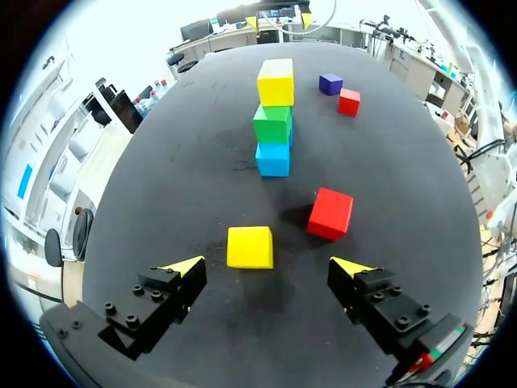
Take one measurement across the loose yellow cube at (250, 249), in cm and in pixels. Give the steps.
True size ~ 3.1 cm
Edge pixels: (250, 226), (250, 268)
Size in the image = 268 - 226 = 42 px
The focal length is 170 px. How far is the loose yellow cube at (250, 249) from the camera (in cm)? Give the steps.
Distance from the camera = focal length * true size / size in the image = 170 * 3.1 / 42 = 12.5 cm
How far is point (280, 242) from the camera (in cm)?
14.7
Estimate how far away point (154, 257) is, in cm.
15.2
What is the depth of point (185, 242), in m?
0.157
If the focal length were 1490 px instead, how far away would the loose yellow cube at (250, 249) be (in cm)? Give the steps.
Distance from the camera = focal length * true size / size in the image = 1490 * 3.1 / 42 = 110.0 cm
